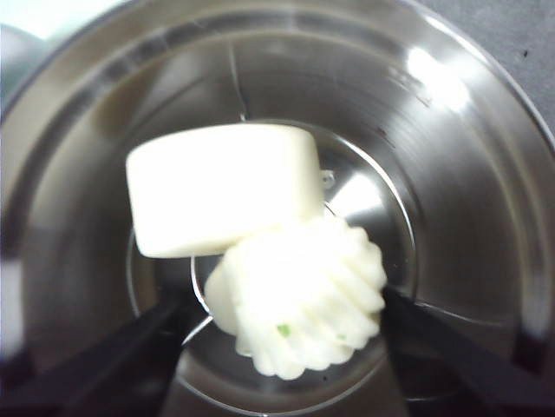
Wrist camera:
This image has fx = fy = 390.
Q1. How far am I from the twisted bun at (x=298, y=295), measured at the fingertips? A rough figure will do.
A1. about 1 inch

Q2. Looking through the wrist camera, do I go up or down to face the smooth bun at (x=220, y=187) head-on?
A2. up

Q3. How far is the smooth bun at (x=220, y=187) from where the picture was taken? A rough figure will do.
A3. about 4 inches

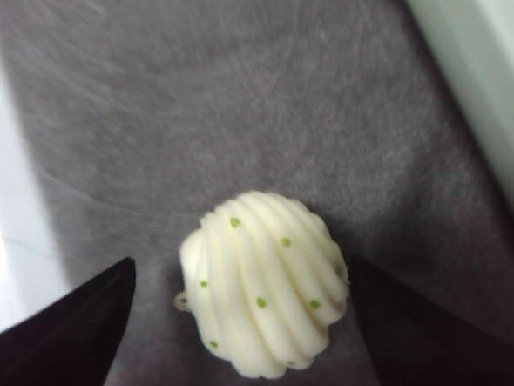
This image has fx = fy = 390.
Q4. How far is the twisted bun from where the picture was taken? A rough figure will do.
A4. about 4 inches

